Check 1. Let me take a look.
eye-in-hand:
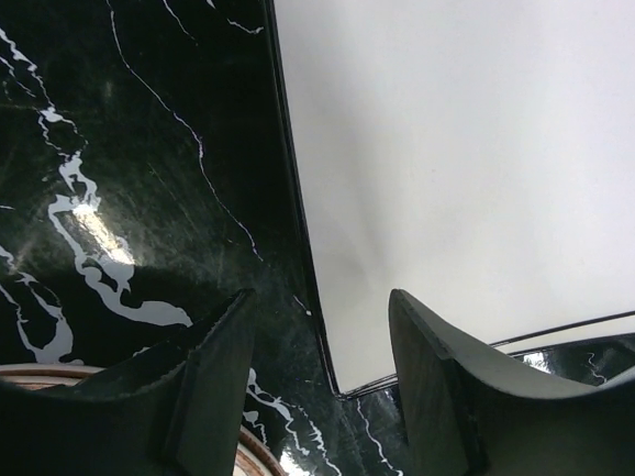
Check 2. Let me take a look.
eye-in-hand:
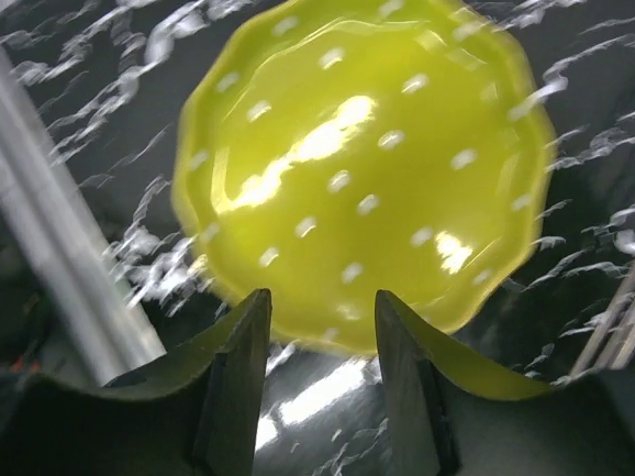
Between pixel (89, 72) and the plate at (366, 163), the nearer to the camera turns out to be the plate at (366, 163).
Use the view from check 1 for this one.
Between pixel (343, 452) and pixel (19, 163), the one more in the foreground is pixel (19, 163).
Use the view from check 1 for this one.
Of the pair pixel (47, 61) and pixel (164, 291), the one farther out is pixel (164, 291).
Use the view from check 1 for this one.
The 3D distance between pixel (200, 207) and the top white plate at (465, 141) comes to 4.1 inches.
